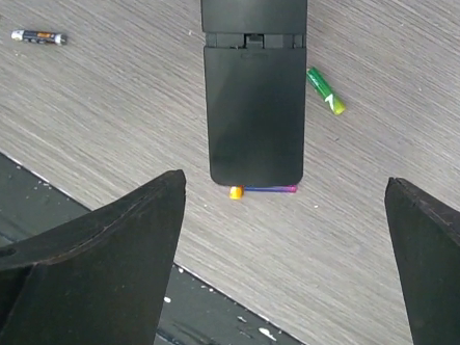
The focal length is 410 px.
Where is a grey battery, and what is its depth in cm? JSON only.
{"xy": [21, 35], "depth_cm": 33.0}
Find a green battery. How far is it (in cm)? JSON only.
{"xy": [318, 82], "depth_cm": 32.0}
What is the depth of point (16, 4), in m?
0.338
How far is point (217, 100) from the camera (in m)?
0.152
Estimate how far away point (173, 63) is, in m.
0.334
